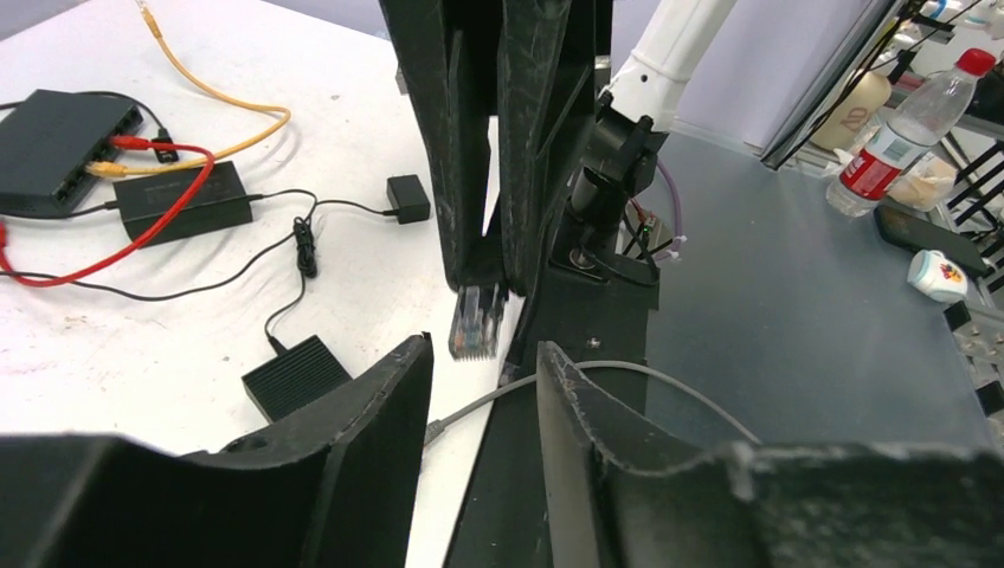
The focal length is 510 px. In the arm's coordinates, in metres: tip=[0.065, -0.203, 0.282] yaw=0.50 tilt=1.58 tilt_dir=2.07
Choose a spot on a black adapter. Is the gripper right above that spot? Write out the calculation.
Black adapter: pixel (218, 210)
Spot straight below the gripper: (481, 348)
Error right in the picture ≈ -0.216 m
Error up in the picture ≈ 0.281 m
Picture right, in the arm's axes = (cos(yaw), sin(yaw)) = (cos(0.50), sin(0.50)) = (0.878, 0.479)
Picture up, in the arm's axes = (-sin(yaw), cos(yaw)) = (-0.479, 0.878)
Move = error right * picture right + error up * picture up = -0.216 * (0.878, 0.479) + 0.281 * (-0.479, 0.878) = (-0.324, 0.143) m
Target = tip + move = (0.065, -0.203) + (-0.324, 0.143) = (-0.259, -0.060) m
Length of the move = sqrt((-0.324)^2 + 0.143^2) = 0.354 m
Lined up (within 0.02 m)? 0.354 >= 0.02, so no
